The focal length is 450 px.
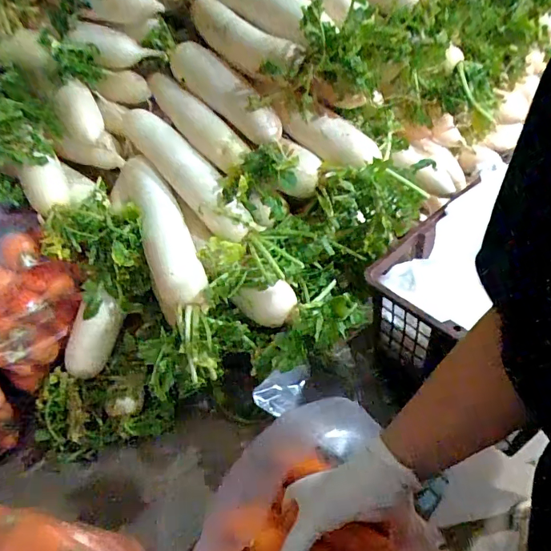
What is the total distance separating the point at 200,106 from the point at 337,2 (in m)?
0.275

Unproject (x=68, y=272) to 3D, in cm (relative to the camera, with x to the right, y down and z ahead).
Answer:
(-30.8, -0.4, 66.4)

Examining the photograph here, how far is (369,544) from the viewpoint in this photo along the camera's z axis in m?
0.461

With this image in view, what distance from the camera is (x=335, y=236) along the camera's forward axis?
0.694 m

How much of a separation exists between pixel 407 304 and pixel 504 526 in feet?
1.378

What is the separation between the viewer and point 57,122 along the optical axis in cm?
63.1

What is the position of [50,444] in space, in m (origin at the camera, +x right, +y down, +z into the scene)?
(-0.335, 0.253, 0.667)

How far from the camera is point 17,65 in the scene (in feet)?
2.002

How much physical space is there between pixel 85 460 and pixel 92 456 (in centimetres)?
1.2

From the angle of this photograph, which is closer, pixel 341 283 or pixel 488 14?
pixel 341 283

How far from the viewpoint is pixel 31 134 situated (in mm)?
611

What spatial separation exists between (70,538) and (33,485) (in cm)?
31.1

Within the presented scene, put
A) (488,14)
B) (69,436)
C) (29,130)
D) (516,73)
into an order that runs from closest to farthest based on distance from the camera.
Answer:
1. (29,130)
2. (69,436)
3. (488,14)
4. (516,73)

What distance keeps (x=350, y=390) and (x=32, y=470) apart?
493 mm

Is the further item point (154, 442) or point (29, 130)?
point (154, 442)

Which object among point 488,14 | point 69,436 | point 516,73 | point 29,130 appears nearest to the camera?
point 29,130

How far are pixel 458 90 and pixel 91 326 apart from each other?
70.9cm

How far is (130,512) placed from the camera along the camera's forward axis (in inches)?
25.84

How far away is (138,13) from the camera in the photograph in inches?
26.06

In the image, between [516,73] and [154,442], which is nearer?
[154,442]

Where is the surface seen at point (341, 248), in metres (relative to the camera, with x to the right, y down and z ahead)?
(0.102, -0.041, 0.689)

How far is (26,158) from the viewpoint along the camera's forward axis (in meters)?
0.605

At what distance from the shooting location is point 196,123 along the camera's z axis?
64.1cm
